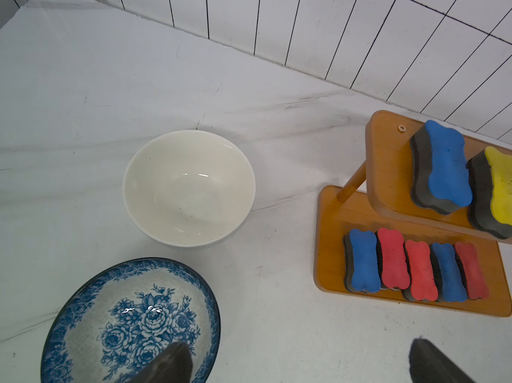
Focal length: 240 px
**Question:** How wide do my fingers need to spread to hold the blue foam eraser located at (359,240)? (Unit: centimetres) A rough figure will do. Return JSON.
**Answer:** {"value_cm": 4}

**Question:** Figure out the length of the blue foam eraser located at (359,240). (Unit: centimetres) A rough figure will do. Return JSON.
**Answer:** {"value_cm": 7}

**Question:** Ranking the plain white bowl located at (190,187) and the blue floral bowl located at (146,305) by distance from the camera, which comes out farther? Return JSON.
**Answer:** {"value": "plain white bowl"}

